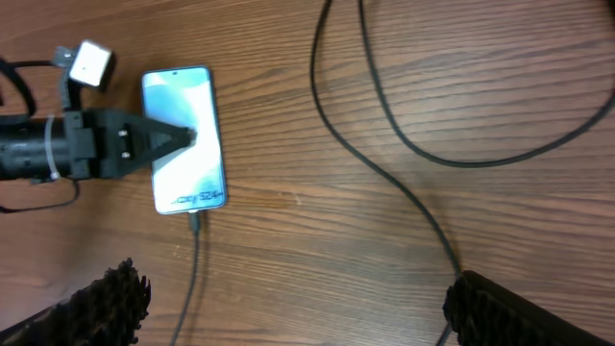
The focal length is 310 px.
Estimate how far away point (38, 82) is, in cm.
45.6
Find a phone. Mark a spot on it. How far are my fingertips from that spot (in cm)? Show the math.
Where the fingertips would meet: at (304, 286), depth: about 9.5 cm
Phone: at (188, 185), depth: about 35.4 cm
Ahead = object depth - fingertip depth = 35.4 - 9.5 = 25.9 cm
Right of the fingertips: about -13.1 cm
Down from the fingertips: about -1.8 cm
Total distance = sqrt(ahead^2 + right^2 + down^2) = sqrt(25.9^2 + (-13.1)^2 + (-1.8)^2) = 29.1 cm
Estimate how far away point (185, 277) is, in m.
0.379
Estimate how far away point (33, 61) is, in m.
0.456
